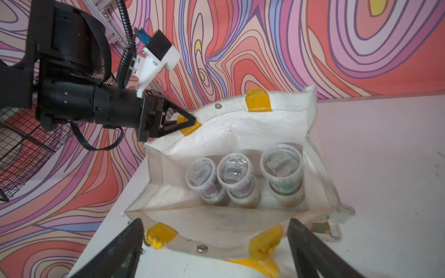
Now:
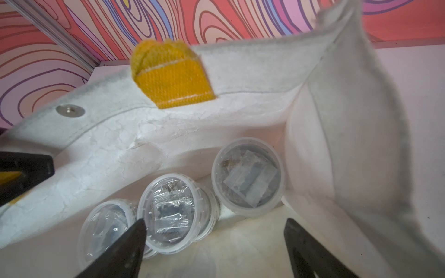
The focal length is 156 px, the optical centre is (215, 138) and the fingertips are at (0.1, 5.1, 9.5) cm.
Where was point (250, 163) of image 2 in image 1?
[283, 158]
